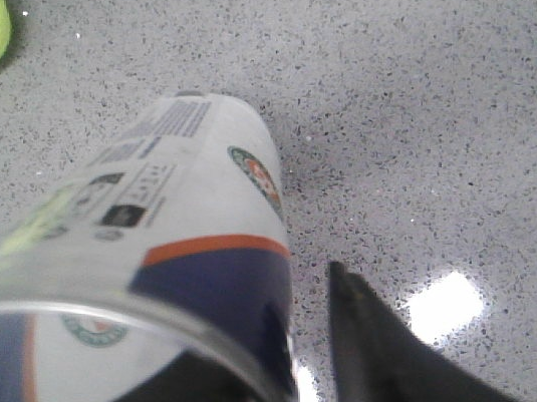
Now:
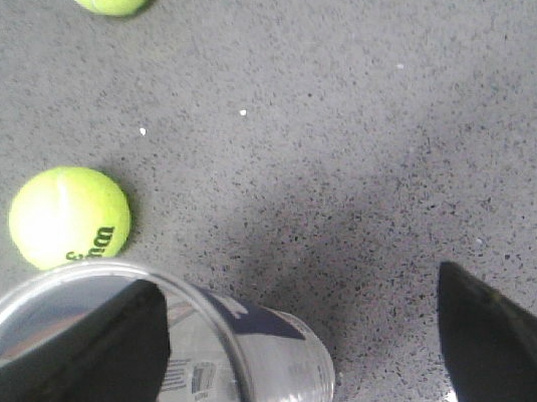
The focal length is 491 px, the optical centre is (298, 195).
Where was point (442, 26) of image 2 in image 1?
out of view
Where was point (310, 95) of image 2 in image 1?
out of view
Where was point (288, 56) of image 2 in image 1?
out of view
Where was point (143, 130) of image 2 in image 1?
out of view
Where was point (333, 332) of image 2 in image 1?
hidden
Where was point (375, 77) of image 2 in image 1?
out of view
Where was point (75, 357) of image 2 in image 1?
on the gripper
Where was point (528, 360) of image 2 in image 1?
on the gripper
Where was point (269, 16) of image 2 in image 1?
out of view
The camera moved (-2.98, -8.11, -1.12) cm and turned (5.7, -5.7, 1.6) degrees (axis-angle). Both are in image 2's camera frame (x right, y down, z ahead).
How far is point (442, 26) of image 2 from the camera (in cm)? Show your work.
Match in image 1: out of view, so can't triangulate
Estimated depth ≈ 33.6 cm
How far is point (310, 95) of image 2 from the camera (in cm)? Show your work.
Match in image 1: out of view, so can't triangulate
Estimated depth ≈ 34.1 cm
